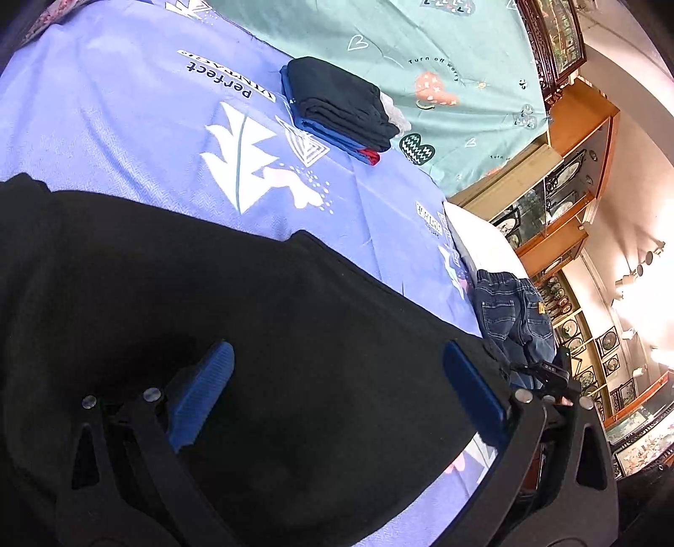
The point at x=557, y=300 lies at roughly 114 inches from the camera.
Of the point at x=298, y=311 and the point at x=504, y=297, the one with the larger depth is the point at x=504, y=297.
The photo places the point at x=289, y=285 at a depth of 8 inches.
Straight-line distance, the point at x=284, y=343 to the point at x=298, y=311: 1 inch.
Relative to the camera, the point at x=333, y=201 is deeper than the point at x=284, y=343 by 7 inches.
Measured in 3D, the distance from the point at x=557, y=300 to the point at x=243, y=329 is 174 inches.
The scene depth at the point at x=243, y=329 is 6 inches.
